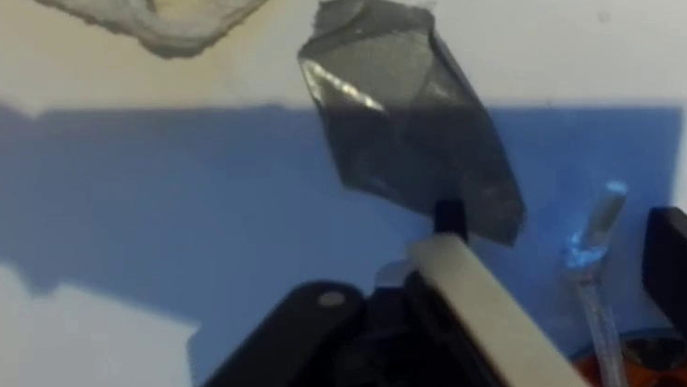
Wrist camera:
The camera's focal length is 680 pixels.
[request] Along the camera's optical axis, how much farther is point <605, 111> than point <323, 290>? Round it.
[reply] The gap is 4 cm.
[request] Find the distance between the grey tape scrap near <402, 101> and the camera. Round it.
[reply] 16 cm from the camera.
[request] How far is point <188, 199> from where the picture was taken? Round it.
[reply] Its depth is about 18 cm.
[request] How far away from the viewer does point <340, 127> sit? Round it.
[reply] I'd say 16 cm.
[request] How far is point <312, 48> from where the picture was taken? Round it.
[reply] The depth is 16 cm.
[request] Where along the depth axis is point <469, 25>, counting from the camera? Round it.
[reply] The depth is 15 cm.
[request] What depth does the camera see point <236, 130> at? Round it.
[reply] It's 17 cm away.
